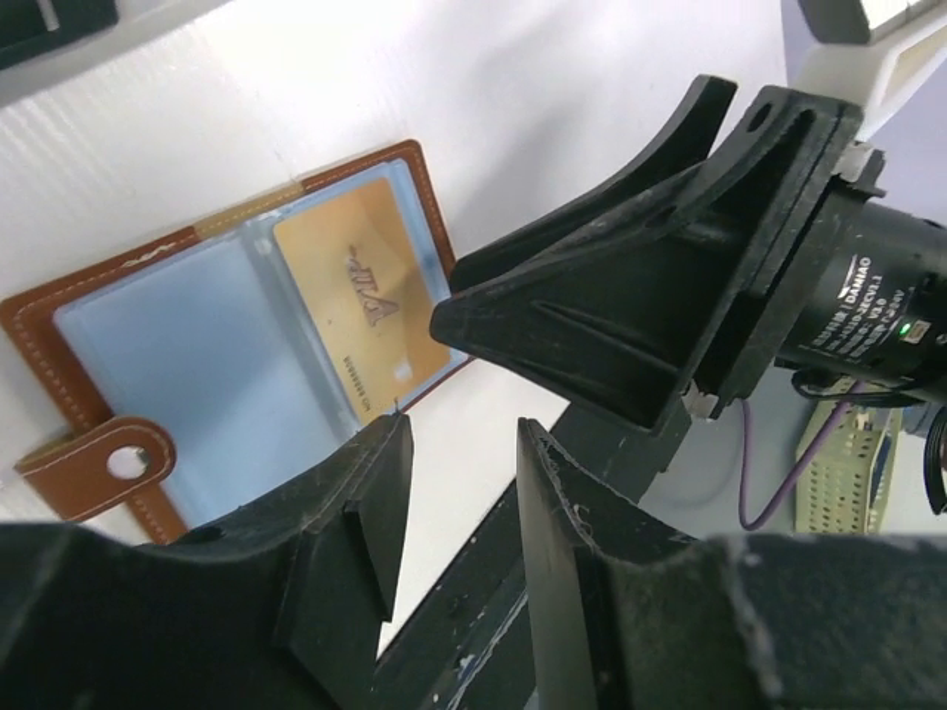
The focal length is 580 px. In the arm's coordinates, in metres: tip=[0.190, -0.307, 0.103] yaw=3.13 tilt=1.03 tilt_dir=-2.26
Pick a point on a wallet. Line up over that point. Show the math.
Wallet: pixel (209, 361)
Going straight down, the gripper lands at: (291, 377)
Error right in the picture ≈ -0.029 m
Error up in the picture ≈ 0.009 m
Picture right, in the arm's axes = (cos(yaw), sin(yaw)) = (cos(3.13), sin(3.13)) = (-1.000, 0.012)
Picture up, in the arm's axes = (-sin(yaw), cos(yaw)) = (-0.012, -1.000)
Move = error right × picture right + error up × picture up = -0.029 × (-1.000, 0.012) + 0.009 × (-0.012, -1.000) = (0.029, -0.009) m
New position = tip + move = (0.190, -0.307) + (0.029, -0.009) = (0.219, -0.316) m
Length of the move = √(0.029² + (-0.009)²) = 0.030 m
Lined up to begin with (within 0.02 m)? 0.030 ≥ 0.02, so no
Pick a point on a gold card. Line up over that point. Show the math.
Gold card: pixel (346, 250)
Going straight down, the gripper lands at: (291, 377)
Error right in the picture ≈ 0.024 m
Error up in the picture ≈ 0.045 m
Picture right, in the arm's axes = (cos(yaw), sin(yaw)) = (cos(3.13), sin(3.13)) = (-1.000, 0.012)
Picture up, in the arm's axes = (-sin(yaw), cos(yaw)) = (-0.012, -1.000)
Move = error right × picture right + error up × picture up = 0.024 × (-1.000, 0.012) + 0.045 × (-0.012, -1.000) = (-0.025, -0.045) m
New position = tip + move = (0.190, -0.307) + (-0.025, -0.045) = (0.165, -0.352) m
Length of the move = √((-0.025)² + (-0.045)²) = 0.051 m
Lined up to begin with (within 0.02 m)? 0.051 ≥ 0.02, so no
